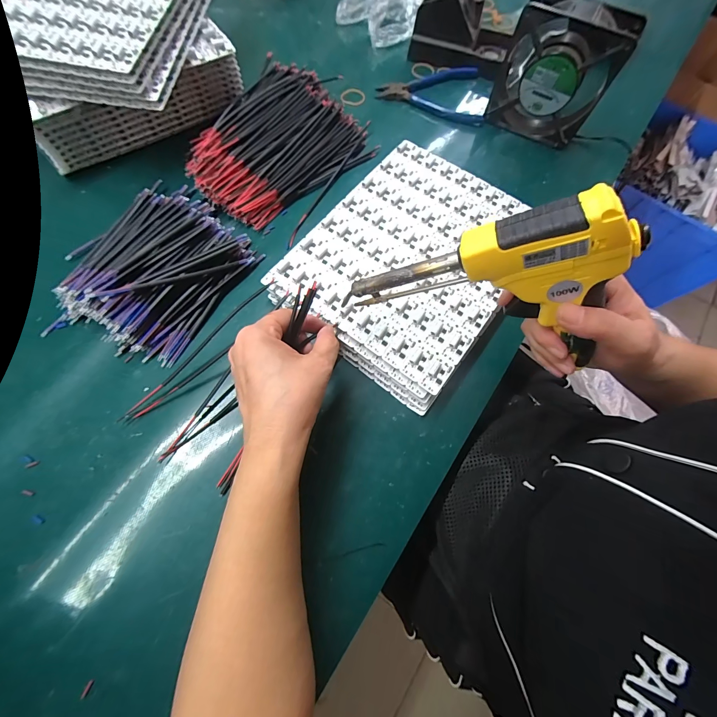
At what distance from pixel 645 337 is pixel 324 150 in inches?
15.10

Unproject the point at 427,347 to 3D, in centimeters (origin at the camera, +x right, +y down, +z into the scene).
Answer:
(6.3, -1.0, 28.1)

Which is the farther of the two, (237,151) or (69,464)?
(237,151)

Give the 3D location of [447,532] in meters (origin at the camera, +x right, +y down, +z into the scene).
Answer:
(0.090, 0.175, 0.309)

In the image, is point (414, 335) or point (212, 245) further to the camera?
point (212, 245)

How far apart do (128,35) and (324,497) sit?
47.1 centimetres

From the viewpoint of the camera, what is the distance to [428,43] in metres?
0.45

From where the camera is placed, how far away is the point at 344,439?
11.12 inches

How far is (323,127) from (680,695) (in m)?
0.52

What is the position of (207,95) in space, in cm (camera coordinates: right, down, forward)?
(-19.3, -33.5, 39.2)

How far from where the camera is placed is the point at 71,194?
370 mm

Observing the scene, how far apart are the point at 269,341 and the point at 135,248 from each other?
0.682 feet

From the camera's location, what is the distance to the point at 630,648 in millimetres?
126

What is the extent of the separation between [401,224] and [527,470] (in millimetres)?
271

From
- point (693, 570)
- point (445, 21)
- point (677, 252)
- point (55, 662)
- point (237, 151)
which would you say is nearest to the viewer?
point (693, 570)

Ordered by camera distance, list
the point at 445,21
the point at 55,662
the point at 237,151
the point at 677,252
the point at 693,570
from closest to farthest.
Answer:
the point at 693,570, the point at 55,662, the point at 237,151, the point at 445,21, the point at 677,252

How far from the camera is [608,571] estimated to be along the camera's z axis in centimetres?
15.1

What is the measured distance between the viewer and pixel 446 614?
0.33 meters

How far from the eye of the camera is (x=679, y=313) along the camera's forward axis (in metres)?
1.35

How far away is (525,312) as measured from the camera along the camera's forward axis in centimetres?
22.8

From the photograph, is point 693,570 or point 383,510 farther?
point 383,510

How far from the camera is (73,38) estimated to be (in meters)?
0.29

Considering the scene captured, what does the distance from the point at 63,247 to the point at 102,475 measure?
10.23 inches
